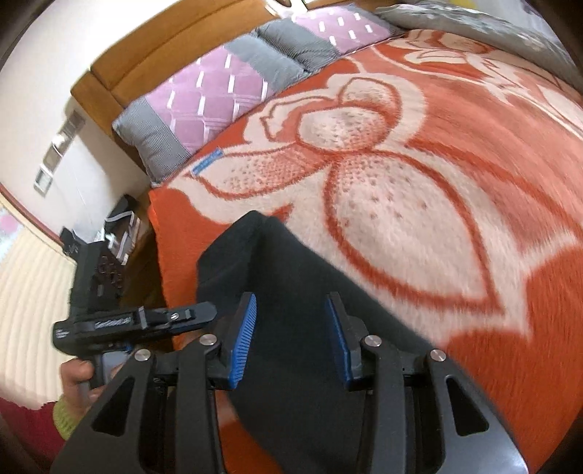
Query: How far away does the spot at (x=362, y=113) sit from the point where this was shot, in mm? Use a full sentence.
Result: From where the picture was taken, the spot at (x=362, y=113) is about 336 mm away.
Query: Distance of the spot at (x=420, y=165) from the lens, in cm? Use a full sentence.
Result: Seen from the camera, the spot at (x=420, y=165) lies at a depth of 22.8 cm.
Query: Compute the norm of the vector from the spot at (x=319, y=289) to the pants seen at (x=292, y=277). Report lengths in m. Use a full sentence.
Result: The segment joining the spot at (x=319, y=289) and the pants seen at (x=292, y=277) has a length of 0.026 m.
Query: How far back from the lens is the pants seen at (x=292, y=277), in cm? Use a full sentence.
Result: The camera sees the pants seen at (x=292, y=277) at a depth of 18.5 cm.
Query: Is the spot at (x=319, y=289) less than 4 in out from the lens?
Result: no
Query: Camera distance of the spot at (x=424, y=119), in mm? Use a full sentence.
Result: The spot at (x=424, y=119) appears at a camera distance of 260 mm.
